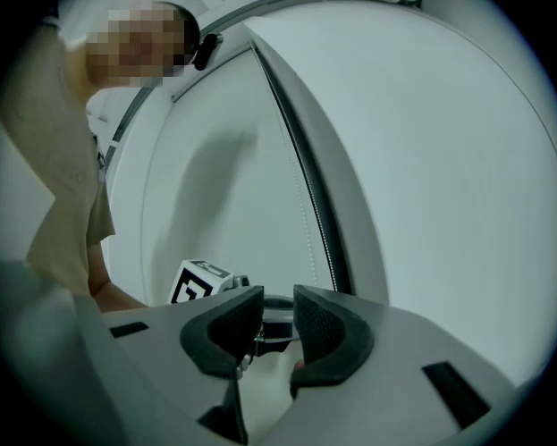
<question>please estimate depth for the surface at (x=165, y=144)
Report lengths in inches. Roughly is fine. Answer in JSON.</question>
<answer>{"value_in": 20}</answer>
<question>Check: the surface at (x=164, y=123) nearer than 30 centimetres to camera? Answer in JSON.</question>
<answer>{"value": false}</answer>
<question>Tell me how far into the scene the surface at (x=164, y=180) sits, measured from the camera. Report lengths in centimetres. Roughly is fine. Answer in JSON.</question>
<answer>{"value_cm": 42}</answer>
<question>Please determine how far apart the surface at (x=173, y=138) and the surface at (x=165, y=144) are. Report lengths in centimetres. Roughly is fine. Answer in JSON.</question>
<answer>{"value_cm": 8}</answer>
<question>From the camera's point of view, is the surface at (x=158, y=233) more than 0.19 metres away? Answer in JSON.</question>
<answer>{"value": true}</answer>
